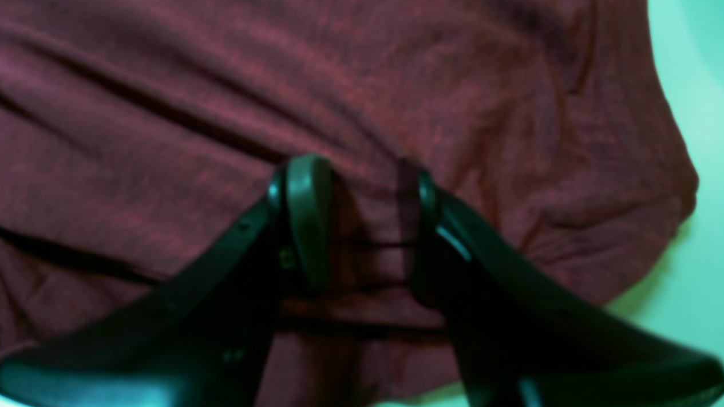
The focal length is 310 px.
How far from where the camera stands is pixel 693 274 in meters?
0.13

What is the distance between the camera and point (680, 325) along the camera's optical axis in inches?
4.98

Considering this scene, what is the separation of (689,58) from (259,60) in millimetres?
177

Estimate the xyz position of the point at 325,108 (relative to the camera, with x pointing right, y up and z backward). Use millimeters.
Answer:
(-15, 39, -129)

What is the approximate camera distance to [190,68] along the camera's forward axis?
12.8 cm

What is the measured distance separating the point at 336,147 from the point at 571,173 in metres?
0.10

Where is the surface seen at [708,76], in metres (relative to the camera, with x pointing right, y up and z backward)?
(0.141, 0.052, -0.125)

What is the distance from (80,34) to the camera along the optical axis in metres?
0.13

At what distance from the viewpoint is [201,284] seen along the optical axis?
0.06 meters

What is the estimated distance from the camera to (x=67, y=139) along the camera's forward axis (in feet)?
0.40

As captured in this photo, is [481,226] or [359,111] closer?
[481,226]

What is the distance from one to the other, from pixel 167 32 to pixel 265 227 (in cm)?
9.9

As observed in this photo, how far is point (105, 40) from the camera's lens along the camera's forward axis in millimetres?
126

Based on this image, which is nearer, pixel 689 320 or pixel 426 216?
pixel 426 216

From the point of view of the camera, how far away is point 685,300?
12.8 cm

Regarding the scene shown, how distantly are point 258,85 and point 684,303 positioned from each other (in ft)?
0.65

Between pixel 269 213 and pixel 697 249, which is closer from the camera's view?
pixel 269 213

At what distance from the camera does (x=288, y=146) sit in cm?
12.4

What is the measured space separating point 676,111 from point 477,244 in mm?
126

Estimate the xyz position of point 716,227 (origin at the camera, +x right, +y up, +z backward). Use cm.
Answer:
(14.8, -1.0, -12.8)

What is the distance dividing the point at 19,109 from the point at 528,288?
188 millimetres
